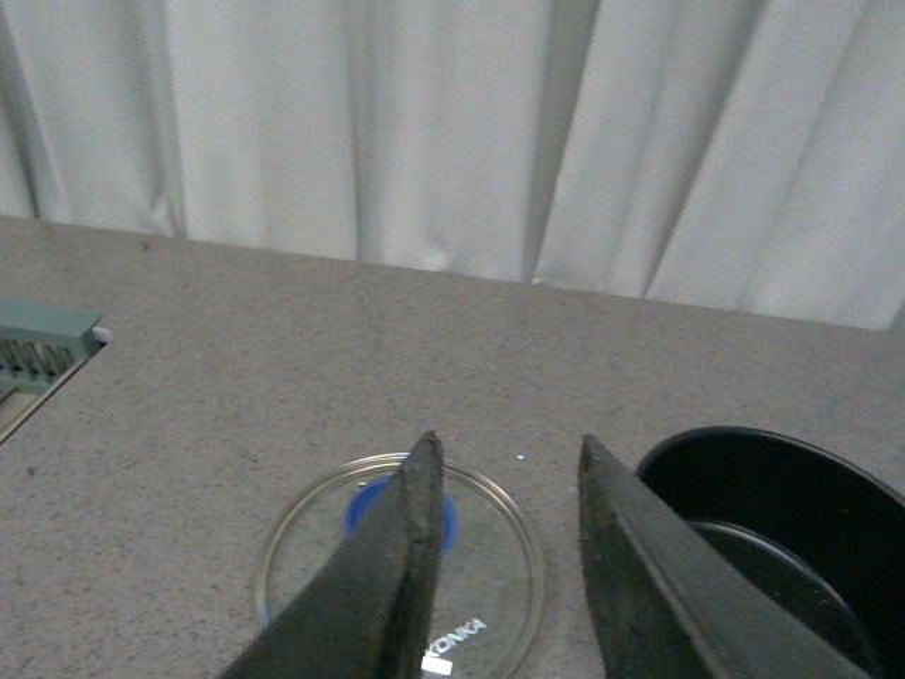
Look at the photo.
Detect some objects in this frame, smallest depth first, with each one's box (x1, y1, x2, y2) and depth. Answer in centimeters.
glass pot lid: [252, 453, 544, 679]; 32.8 cm
black pot: [638, 427, 905, 679]; 34.0 cm
white curtain: [0, 0, 905, 328]; 50.6 cm
gray-green plastic basket: [0, 297, 102, 441]; 51.9 cm

